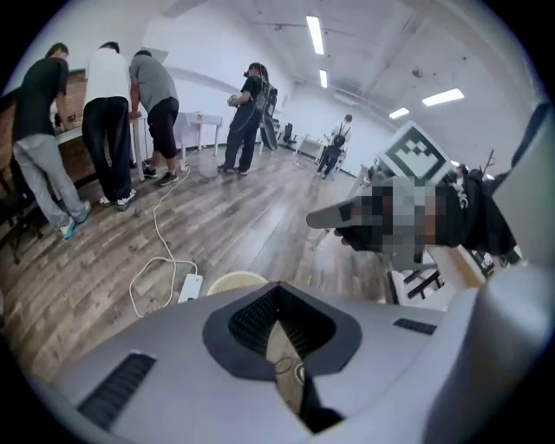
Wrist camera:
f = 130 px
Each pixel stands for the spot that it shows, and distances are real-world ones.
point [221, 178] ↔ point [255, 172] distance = 0.70 metres
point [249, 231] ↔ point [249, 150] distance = 1.36 metres
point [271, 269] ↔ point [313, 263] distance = 0.36 metres
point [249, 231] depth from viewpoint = 1.07 metres
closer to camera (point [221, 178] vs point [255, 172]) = point [221, 178]
